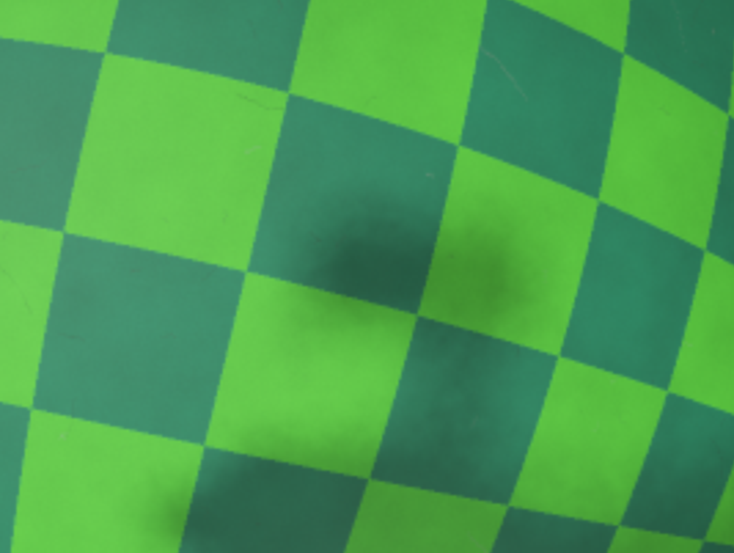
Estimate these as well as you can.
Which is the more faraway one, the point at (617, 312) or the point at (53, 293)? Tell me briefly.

The point at (617, 312).

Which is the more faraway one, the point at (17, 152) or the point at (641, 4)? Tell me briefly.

The point at (641, 4).

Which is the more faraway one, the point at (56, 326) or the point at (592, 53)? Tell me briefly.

The point at (592, 53).

